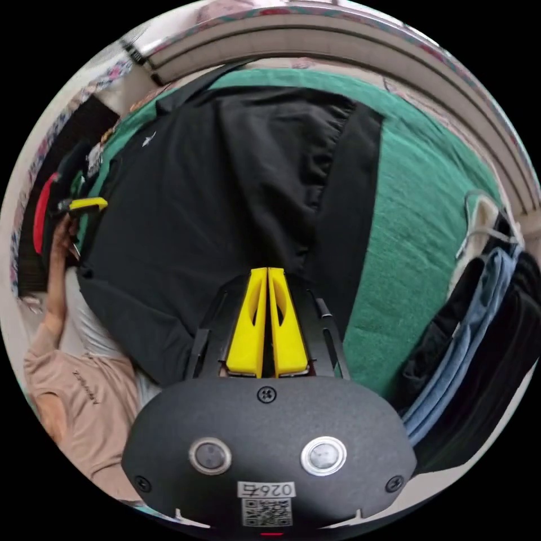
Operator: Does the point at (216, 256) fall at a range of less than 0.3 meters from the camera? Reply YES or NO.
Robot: YES
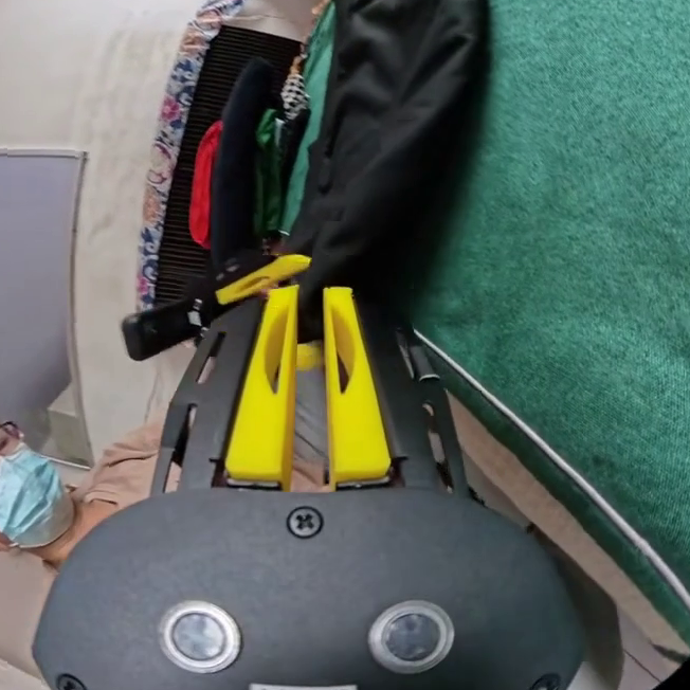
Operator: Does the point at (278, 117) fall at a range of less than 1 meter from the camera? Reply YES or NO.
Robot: YES
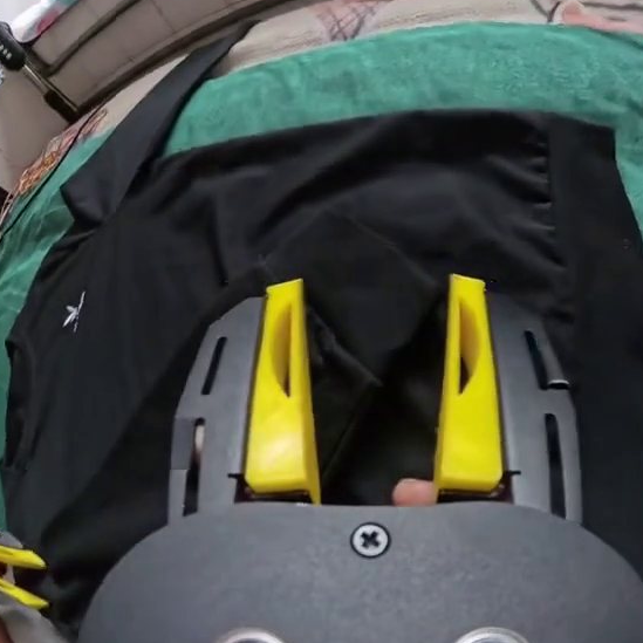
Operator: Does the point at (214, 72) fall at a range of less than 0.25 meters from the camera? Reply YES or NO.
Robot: NO
